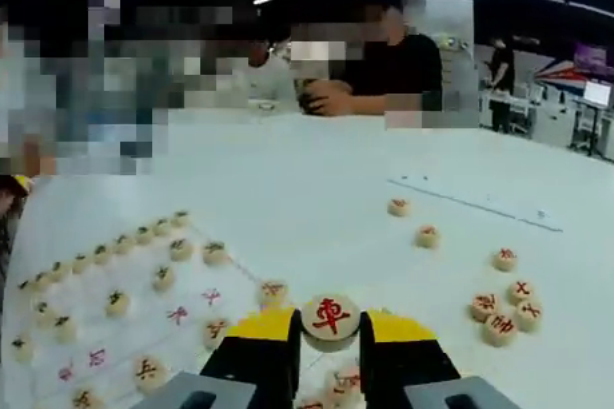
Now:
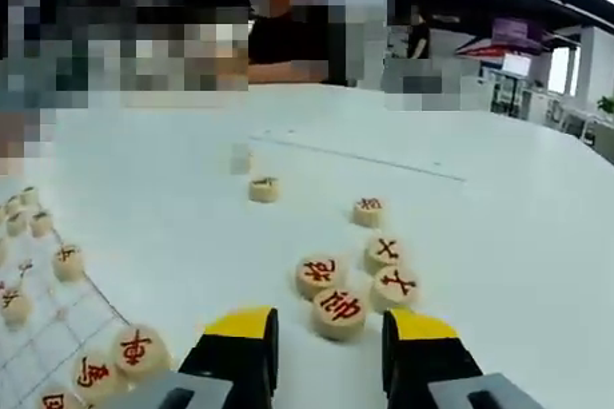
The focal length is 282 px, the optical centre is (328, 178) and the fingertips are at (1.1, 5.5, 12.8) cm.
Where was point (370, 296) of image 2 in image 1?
[515, 318]
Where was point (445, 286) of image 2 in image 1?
[564, 328]
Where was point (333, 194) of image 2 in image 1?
[477, 244]
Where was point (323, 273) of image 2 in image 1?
[488, 303]
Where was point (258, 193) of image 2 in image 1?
[424, 240]
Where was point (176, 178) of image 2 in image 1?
[343, 219]
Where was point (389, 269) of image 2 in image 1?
[525, 302]
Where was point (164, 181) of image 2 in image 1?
[333, 221]
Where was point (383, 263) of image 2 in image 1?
[521, 298]
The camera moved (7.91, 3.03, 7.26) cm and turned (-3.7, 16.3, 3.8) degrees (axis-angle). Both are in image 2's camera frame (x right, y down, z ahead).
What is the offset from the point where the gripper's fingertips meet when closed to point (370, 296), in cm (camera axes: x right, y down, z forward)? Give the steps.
In image 1: (515, 318)
Lens distortion: too large to triangulate
Estimated depth ≈ 13.7 cm
Right of the camera ≈ 2.2 cm
Down from the camera ≈ 6.2 cm
From the fingertips = (right, down, depth) − fingertips = (2.2, 6.2, 13.7) − (1.1, 5.5, 12.8) = (1.1, 0.7, 0.9) cm
Between the fingers? maybe
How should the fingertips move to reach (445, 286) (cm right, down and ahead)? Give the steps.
In image 1: (564, 328)
Lens distortion: too large to triangulate
Estimated depth ≈ 14.7 cm
Right of the camera ≈ 6.9 cm
Down from the camera ≈ 6.4 cm
From the fingertips = (right, down, depth) − fingertips = (6.9, 6.4, 14.7) − (1.1, 5.5, 12.8) = (5.8, 0.9, 1.9) cm
Between the fingers? no
